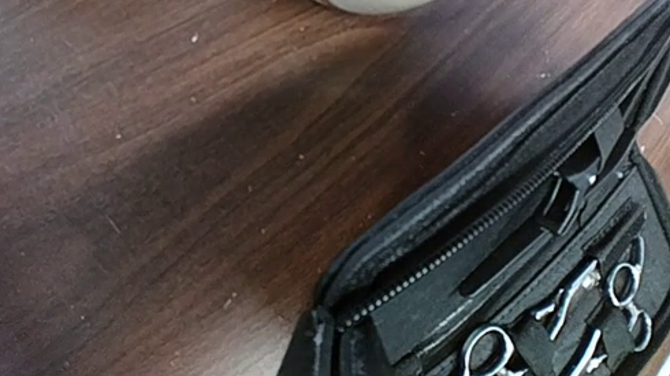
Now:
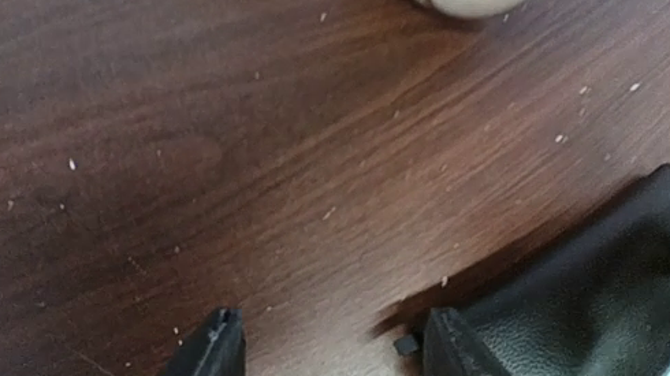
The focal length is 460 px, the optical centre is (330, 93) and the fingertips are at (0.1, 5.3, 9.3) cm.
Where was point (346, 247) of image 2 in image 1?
[257, 336]
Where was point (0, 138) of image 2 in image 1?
out of view
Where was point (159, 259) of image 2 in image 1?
out of view
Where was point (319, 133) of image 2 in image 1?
[203, 200]
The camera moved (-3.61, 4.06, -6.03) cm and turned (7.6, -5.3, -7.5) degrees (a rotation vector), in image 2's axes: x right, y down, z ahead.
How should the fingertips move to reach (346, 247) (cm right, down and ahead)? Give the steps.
Same point in image 1: (257, 336)
Lens distortion: too large to triangulate
Depth ≈ 21.4 cm
Right of the camera ≈ 0.8 cm
Down from the camera ≈ 7.5 cm
From the fingertips = (right, down, depth) - fingertips = (0.8, 7.5, 21.4) - (0.1, 5.3, 9.3) = (0.7, 2.2, 12.1) cm
Between the fingers? no
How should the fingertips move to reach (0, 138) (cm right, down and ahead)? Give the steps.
Same point in image 1: out of view, so can't triangulate
Depth ≈ 19.6 cm
Right of the camera ≈ -17.1 cm
Down from the camera ≈ 2.4 cm
From the fingertips = (right, down, depth) - fingertips = (-17.1, 2.4, 19.6) - (0.1, 5.3, 9.3) = (-17.2, -2.9, 10.3) cm
Between the fingers? no
